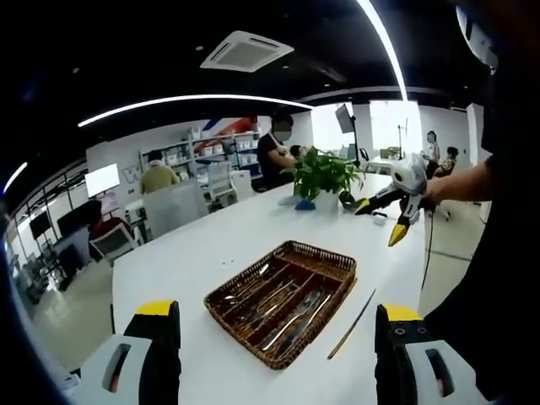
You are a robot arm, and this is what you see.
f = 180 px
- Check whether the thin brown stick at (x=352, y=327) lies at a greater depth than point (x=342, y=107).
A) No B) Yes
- A) No
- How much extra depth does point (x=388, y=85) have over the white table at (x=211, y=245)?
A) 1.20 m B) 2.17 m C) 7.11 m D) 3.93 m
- B) 2.17 m
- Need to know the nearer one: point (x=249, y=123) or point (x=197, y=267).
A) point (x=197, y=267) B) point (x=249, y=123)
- A) point (x=197, y=267)
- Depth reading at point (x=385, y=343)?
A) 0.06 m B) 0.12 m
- A) 0.06 m
